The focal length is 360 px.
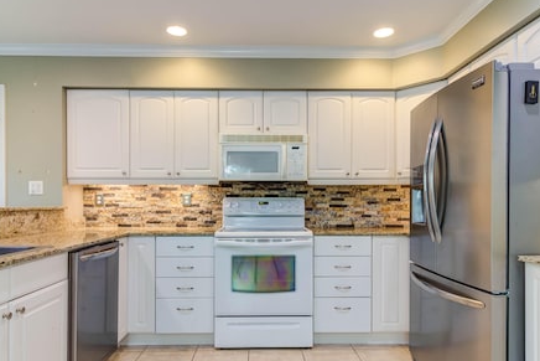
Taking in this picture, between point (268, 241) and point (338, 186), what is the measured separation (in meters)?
1.06

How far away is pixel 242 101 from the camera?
10.3 ft

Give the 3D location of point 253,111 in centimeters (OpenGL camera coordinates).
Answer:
(-14, 59, -314)

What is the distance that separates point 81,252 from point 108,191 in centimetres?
144

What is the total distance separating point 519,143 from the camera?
159 cm

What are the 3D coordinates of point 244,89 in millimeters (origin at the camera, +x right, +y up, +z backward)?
(-219, 771, -3149)

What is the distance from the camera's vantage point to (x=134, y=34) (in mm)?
2851

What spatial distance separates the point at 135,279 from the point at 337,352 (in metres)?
1.68

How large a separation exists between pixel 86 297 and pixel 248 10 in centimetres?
210

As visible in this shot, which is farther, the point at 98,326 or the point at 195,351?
the point at 195,351

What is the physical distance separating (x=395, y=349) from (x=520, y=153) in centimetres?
184

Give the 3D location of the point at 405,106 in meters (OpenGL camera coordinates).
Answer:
(1.17, 0.63, -3.13)

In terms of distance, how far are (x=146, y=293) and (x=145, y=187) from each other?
3.44 feet

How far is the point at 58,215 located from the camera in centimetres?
291

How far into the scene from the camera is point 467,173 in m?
1.75

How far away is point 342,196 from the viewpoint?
3.42 m

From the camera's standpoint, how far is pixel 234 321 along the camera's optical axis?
8.81ft

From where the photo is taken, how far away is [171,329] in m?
2.73

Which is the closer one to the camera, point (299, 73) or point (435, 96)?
point (435, 96)

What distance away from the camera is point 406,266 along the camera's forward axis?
280 cm

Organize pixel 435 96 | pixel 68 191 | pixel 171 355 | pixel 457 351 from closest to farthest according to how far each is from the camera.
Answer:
pixel 457 351 → pixel 435 96 → pixel 171 355 → pixel 68 191

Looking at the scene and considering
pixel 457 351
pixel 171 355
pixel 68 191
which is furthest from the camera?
pixel 68 191

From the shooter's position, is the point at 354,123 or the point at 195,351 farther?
the point at 354,123
